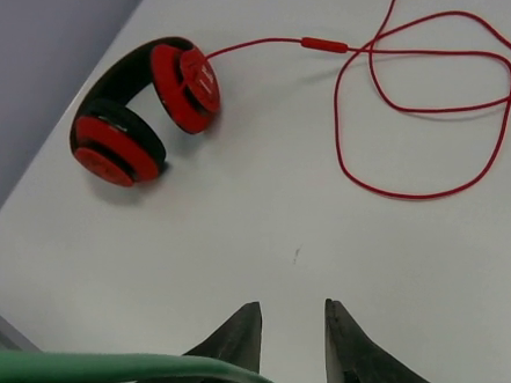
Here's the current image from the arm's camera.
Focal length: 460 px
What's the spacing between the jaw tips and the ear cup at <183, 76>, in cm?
33.7 cm
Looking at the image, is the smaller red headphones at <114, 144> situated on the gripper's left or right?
left
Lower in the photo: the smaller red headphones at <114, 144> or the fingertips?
the fingertips
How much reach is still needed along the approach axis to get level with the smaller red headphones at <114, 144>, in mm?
264 mm
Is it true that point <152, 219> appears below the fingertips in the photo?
no
